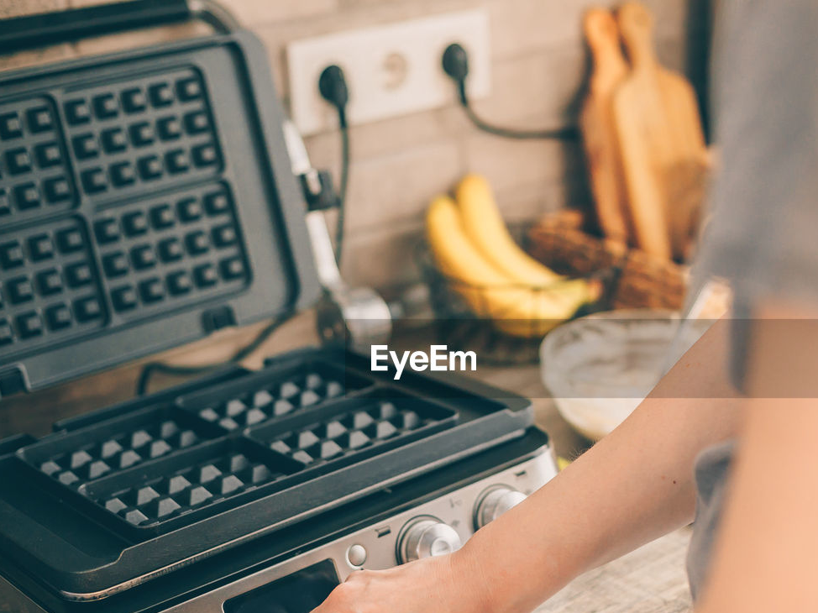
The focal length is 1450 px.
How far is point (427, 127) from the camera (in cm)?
127.1
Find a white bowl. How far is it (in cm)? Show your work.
Position in the image: (610, 364)
Edge pixels: (553, 398), (710, 322)
Apparent span = sqrt((710 - 553)^2 + (398 - 322)^2) = 174 px
Real span: about 14.1 cm
Depth = focal length * real span / apparent span = 1450 * 14.1 / 174 = 117.5 cm
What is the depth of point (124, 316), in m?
1.021
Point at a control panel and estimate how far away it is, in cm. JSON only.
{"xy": [359, 552], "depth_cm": 87.1}
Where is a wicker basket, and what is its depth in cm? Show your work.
Position in the image: (605, 256)
Edge pixels: (530, 228), (685, 299)
Apparent span = sqrt((685 - 530)^2 + (299 - 228)^2) = 170 px
Real span: about 15.0 cm
Depth = focal length * real span / apparent span = 1450 * 15.0 / 170 = 127.9 cm
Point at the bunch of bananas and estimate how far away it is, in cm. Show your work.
Position in the image: (497, 264)
Edge pixels: (432, 200), (559, 322)
Apparent span = sqrt((559 - 432)^2 + (322 - 200)^2) = 176 px
Real span: about 15.1 cm
Depth = focal length * real span / apparent span = 1450 * 15.1 / 176 = 124.4 cm
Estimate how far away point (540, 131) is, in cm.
134.6
